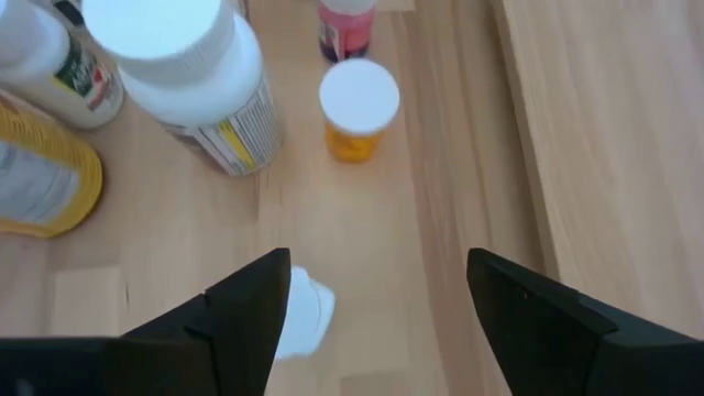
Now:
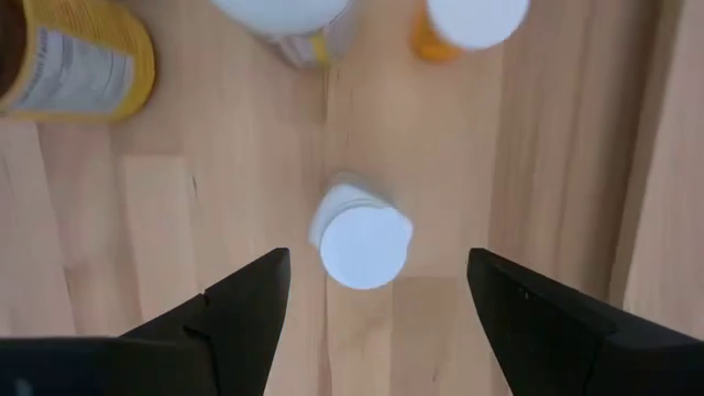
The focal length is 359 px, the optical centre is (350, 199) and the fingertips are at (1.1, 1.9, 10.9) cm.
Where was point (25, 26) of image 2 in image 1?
out of view
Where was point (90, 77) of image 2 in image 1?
[30, 182]
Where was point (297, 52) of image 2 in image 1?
[218, 151]
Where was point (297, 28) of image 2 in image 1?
[204, 117]
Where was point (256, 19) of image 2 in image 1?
[167, 110]
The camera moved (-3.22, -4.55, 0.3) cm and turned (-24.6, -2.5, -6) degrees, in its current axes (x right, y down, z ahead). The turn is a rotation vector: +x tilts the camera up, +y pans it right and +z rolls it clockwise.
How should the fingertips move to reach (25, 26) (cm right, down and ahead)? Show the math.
Same point in image 1: out of view, so can't triangulate
Depth by eye ≈ 12.7 cm
Right of the camera = (x - centre x) × depth / focal length = (25 - 350) × 12.7 / 359 = -11.5 cm
Down from the camera = (y - centre y) × depth / focal length = (26 - 199) × 12.7 / 359 = -6.1 cm
Offset = (right, down, depth) - fingertips = (-11.5, -6.1, 12.7) - (1.1, 1.9, 10.9) = (-12.6, -8.0, 1.8) cm
Would closing now pinch that exact spot? no
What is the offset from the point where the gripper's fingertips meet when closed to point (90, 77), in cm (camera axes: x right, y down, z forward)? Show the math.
Same point in image 1: (30, 182)
Lens distortion: small
Without the rotation = (30, 182) rotated by (24.6, 2.5, 6) degrees = (26, -21)
Shift in y = -21 - 77 = -98 px
Pixels from centre = -21 - 199 = -220 px
Depth = (focal length × move down - pixels from centre × move ahead) / shift = (359 × (-4.55) - (-220) × 0.3) / (-98) = (-1633.45 - (-66)) / (-98) = -1567.45 / (-98) = 16.0 cm
Right of the camera ≈ -11.8 cm
Down from the camera ≈ -5.5 cm
Offset = (right, down, depth) - fingertips = (-11.8, -5.5, 16.0) - (1.1, 1.9, 10.9) = (-12.9, -7.4, 5.1) cm
Would closing now pinch that exact spot? no
